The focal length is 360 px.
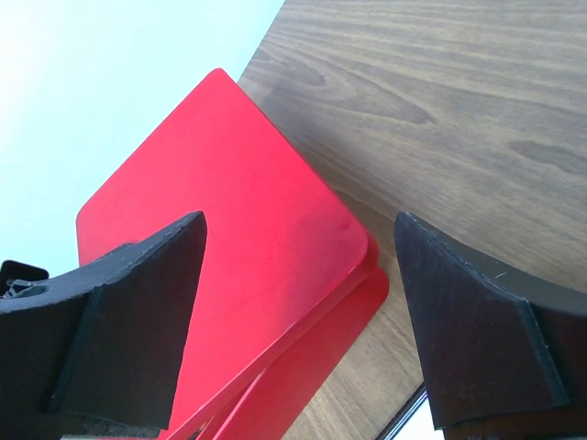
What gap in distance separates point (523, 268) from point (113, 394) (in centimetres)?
17.0

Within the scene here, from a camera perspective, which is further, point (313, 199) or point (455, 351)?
point (313, 199)

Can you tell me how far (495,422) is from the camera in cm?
7.2

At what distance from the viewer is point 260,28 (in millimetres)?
462

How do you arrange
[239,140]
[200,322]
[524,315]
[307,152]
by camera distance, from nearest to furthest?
[524,315] → [200,322] → [239,140] → [307,152]

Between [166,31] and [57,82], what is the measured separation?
133 mm

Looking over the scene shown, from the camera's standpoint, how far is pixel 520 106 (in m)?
0.200

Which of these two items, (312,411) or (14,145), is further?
(14,145)

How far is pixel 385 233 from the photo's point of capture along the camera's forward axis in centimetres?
22.6

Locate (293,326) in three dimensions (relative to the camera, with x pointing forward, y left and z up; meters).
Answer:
(0.161, 0.004, -0.050)

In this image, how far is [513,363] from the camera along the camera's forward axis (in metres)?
0.065

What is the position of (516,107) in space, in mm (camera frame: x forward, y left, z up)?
(201, -120, 60)

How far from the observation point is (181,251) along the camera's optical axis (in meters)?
0.111

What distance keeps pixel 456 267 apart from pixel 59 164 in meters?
0.468

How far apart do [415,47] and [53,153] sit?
0.404 meters

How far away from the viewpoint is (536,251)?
0.165 meters

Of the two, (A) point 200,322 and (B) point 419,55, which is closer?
(A) point 200,322

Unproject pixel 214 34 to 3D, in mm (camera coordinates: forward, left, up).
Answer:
(436, 110, 221)

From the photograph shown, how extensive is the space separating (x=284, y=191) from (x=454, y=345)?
0.132 meters

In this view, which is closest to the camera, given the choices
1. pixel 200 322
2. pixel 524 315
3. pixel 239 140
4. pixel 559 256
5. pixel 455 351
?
pixel 524 315

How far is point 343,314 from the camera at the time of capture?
18.6 centimetres

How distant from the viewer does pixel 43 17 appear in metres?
0.354

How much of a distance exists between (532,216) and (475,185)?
0.035 meters
